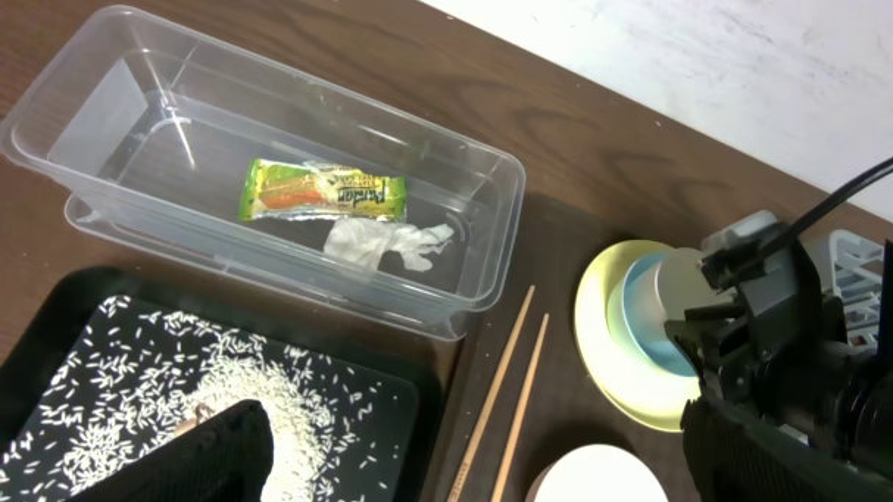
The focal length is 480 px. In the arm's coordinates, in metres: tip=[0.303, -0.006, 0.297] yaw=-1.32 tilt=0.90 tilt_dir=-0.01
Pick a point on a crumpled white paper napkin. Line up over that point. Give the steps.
Crumpled white paper napkin: at (386, 243)
Going straight down, the gripper lands at: (345, 448)
Error right in the picture ≈ 0.012 m
Error up in the picture ≈ 0.157 m
Picture right, in the arm's axes = (cos(yaw), sin(yaw)) = (cos(-1.32), sin(-1.32)) = (0.248, -0.969)
Picture up, in the arm's axes = (-sin(yaw), cos(yaw)) = (0.969, 0.248)
Move = error right × picture right + error up × picture up = 0.012 × (0.248, -0.969) + 0.157 × (0.969, 0.248) = (0.155, 0.027) m
Target = tip + move = (0.303, -0.006) + (0.155, 0.027) = (0.458, 0.021) m
Length of the move = √(0.155² + 0.027²) = 0.157 m
Lined up to begin with (within 0.02 m)? 0.157 ≥ 0.02, so no
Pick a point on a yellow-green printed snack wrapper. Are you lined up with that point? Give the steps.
Yellow-green printed snack wrapper: at (321, 192)
Going straight down, the gripper lands at: (345, 448)
Error right in the picture ≈ -0.045 m
Error up in the picture ≈ 0.204 m
Picture right, in the arm's axes = (cos(yaw), sin(yaw)) = (cos(-1.32), sin(-1.32)) = (0.248, -0.969)
Picture up, in the arm's axes = (-sin(yaw), cos(yaw)) = (0.969, 0.248)
Move = error right × picture right + error up × picture up = -0.045 × (0.248, -0.969) + 0.204 × (0.969, 0.248) = (0.187, 0.094) m
Target = tip + move = (0.303, -0.006) + (0.187, 0.094) = (0.490, 0.088) m
Length of the move = √(0.187² + 0.094²) = 0.209 m
Lined up (within 0.02 m)? 0.209 ≥ 0.02, so no
